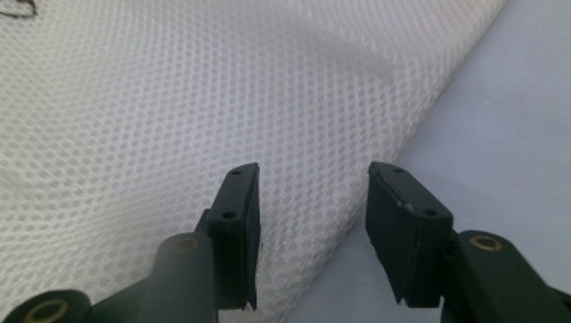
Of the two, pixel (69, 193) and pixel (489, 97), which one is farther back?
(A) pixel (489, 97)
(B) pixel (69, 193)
A
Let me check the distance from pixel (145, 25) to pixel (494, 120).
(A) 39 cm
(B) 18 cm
B
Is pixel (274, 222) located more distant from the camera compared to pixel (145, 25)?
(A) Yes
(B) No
B
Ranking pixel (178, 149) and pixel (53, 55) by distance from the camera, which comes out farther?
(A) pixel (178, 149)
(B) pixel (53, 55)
B
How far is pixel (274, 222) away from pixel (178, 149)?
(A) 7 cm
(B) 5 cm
B
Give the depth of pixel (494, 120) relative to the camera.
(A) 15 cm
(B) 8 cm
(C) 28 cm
A
